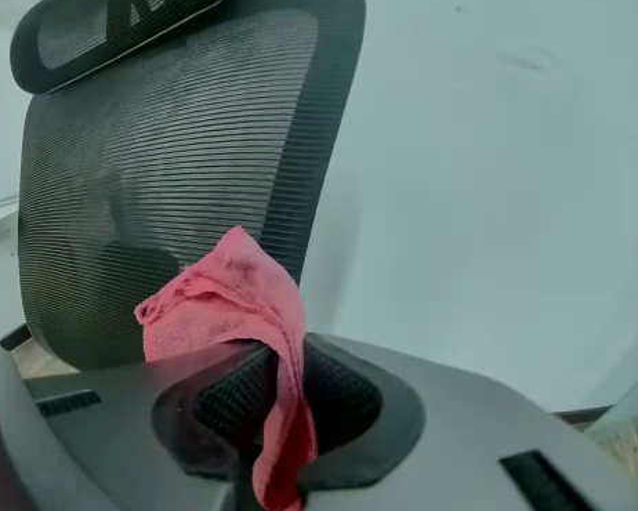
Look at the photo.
Measured from the camera, the pink cloth at (235, 296) is 11 centimetres away.
Of point (285, 368) and point (257, 123), the one sitting further away is point (257, 123).
The actual distance between point (329, 98) and the pink cloth at (235, 296) is close to 14 centimetres.
The depth at point (151, 127) is 12 centimetres.
The 3D distance between point (285, 368) and point (171, 65) comes to 24 centimetres.
